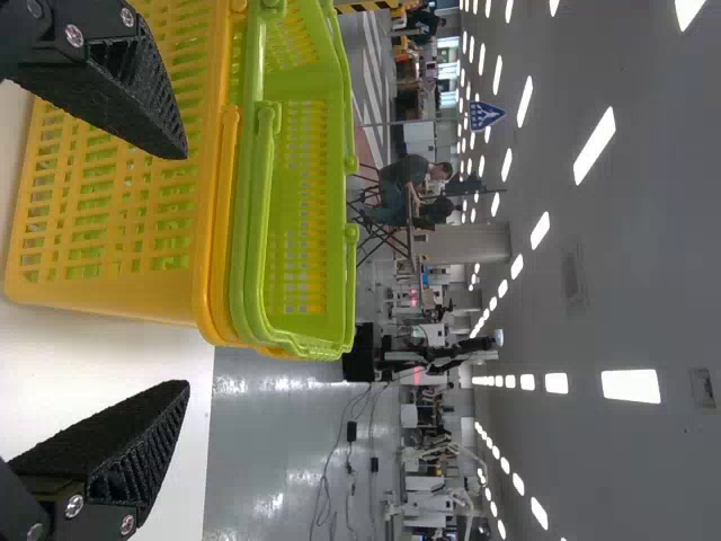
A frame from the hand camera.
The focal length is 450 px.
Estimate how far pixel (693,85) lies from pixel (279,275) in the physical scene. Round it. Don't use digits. twelve feet
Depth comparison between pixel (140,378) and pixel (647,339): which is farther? pixel (647,339)
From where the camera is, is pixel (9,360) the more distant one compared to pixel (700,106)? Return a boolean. false
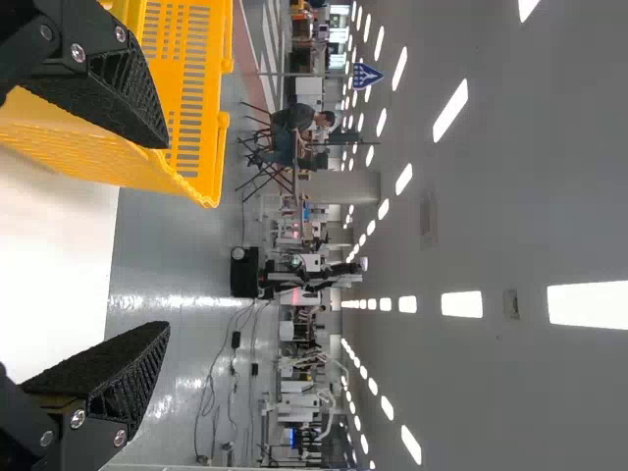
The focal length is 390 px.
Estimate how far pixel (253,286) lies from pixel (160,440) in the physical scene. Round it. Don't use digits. seven feet
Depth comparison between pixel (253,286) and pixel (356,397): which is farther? pixel (356,397)
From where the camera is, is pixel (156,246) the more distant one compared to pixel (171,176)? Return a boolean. true
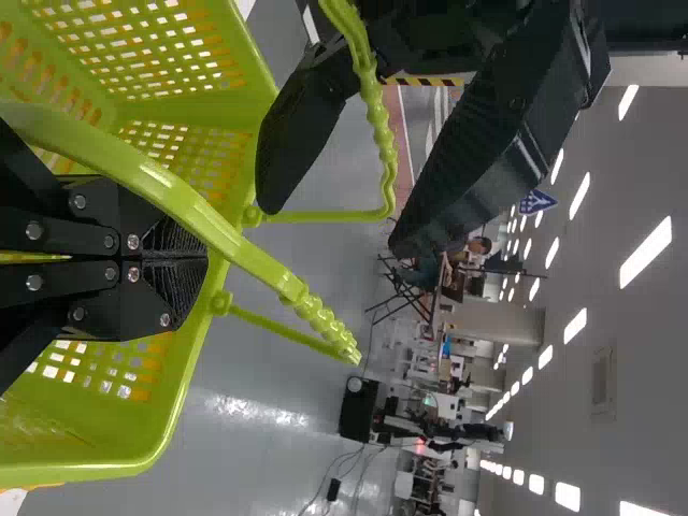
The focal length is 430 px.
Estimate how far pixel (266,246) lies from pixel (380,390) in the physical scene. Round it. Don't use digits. eight feet
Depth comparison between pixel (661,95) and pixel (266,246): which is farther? pixel (661,95)
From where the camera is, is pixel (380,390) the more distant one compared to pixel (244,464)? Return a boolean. true
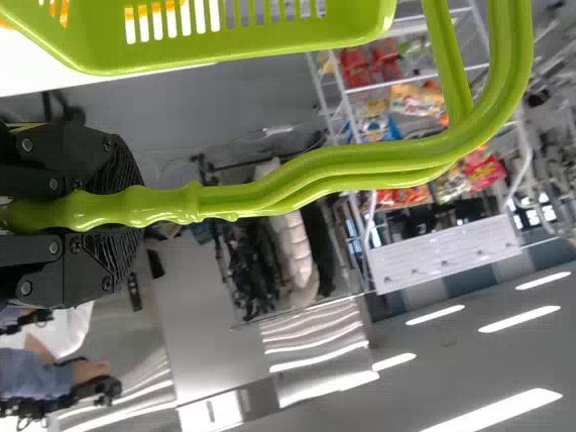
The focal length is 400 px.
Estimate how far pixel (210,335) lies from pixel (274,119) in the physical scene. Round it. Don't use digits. ten feet
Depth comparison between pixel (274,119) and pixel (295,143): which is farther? pixel (295,143)
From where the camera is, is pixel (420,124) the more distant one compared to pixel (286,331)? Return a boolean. false
